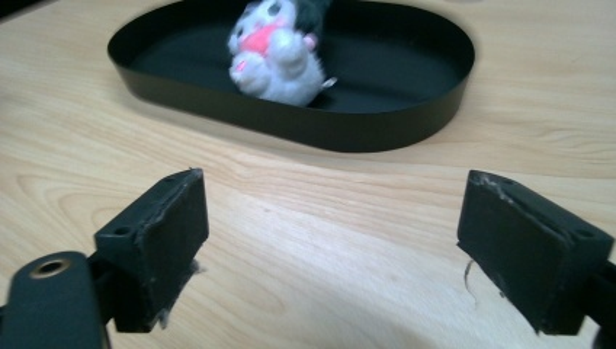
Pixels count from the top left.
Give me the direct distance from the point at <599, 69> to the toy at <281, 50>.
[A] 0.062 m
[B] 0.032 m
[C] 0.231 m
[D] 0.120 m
[C]
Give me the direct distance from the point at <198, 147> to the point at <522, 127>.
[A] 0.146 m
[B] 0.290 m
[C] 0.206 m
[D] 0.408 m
[C]
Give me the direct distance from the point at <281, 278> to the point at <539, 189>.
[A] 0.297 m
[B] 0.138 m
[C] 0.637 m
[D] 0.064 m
[B]
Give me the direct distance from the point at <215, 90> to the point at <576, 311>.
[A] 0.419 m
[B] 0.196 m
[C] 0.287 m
[B]
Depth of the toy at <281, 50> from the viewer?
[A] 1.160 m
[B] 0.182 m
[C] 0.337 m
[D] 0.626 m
[B]
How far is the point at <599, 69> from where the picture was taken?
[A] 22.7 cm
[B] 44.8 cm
[A]
